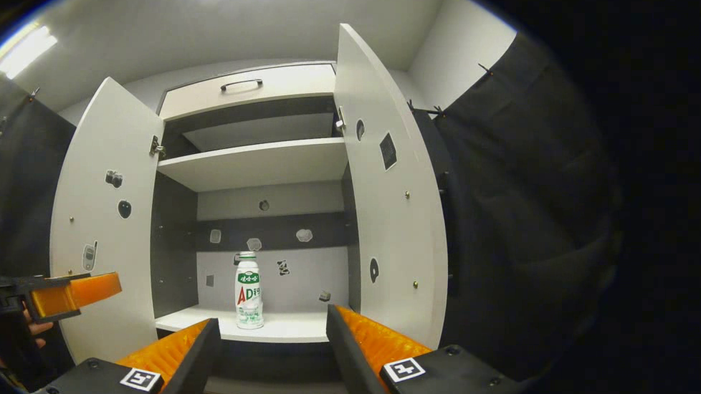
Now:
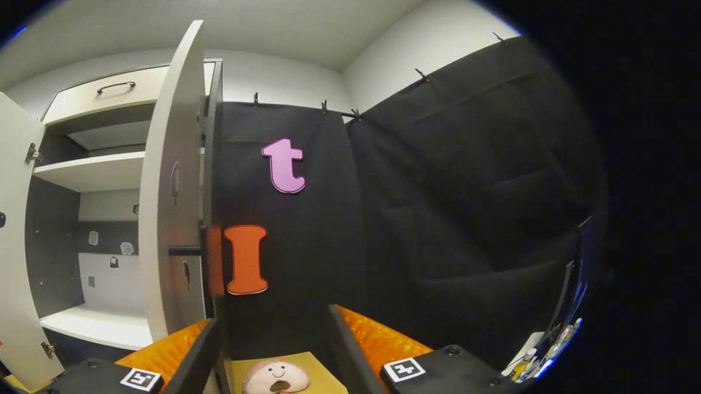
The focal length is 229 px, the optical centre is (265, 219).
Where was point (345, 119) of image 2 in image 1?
[431, 116]
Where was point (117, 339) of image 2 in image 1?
[256, 334]
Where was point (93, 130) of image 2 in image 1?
[211, 128]
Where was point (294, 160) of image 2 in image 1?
hidden
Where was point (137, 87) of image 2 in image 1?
[264, 84]
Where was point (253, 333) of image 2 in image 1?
hidden
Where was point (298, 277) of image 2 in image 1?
hidden
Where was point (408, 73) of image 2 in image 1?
[472, 68]
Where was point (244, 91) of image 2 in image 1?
hidden
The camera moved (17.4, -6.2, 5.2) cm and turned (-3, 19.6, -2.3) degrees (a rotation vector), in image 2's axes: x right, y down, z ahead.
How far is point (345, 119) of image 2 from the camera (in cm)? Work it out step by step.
Match in image 1: (431, 116)
Lens distortion: too large to triangulate
Estimated depth ≈ 117.8 cm
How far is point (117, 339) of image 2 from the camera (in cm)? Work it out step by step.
Match in image 1: (256, 334)
Lens distortion: too large to triangulate
Estimated depth ≈ 41.3 cm
